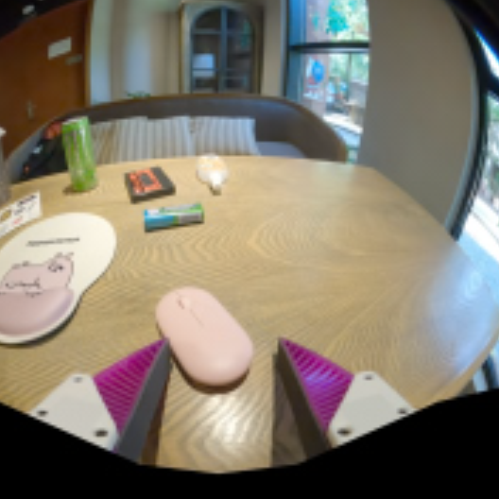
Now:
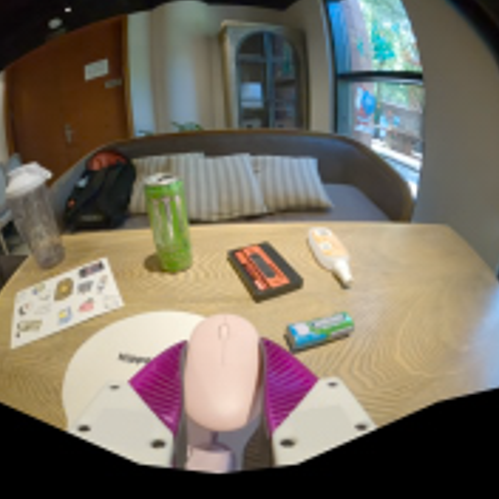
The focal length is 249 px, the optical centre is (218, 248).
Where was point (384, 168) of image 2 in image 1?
[319, 126]
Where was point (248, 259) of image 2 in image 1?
[137, 177]
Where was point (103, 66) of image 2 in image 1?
[66, 44]
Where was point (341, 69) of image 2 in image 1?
[294, 41]
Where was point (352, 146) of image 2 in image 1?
[291, 107]
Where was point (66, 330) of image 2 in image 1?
[0, 238]
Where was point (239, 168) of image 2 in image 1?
[176, 129]
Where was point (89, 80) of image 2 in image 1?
[52, 58]
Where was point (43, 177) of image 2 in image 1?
[0, 134]
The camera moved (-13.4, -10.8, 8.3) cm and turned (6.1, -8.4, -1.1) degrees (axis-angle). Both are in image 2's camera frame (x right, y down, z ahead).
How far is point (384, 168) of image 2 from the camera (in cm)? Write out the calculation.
Same point in image 1: (319, 126)
Lens distortion: too large to triangulate
Depth ~ 99.7 cm
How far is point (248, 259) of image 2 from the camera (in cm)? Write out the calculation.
Same point in image 1: (137, 177)
Lens distortion: too large to triangulate
Depth ~ 39.2 cm
